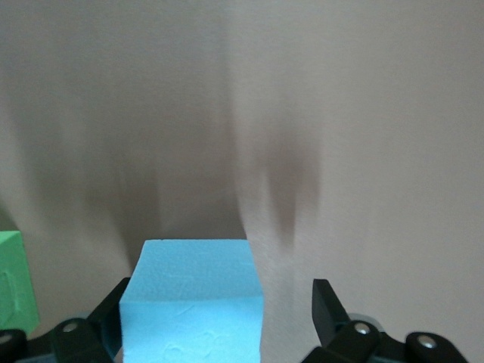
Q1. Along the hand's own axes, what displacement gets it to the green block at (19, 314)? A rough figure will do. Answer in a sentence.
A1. The end effector reaches the green block at (19, 314) with its fingertips after moving 4 inches left, 0 inches down and 0 inches back.

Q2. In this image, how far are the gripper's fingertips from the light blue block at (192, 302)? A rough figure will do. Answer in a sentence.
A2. The separation between the fingertips and the light blue block at (192, 302) measures 2 inches.

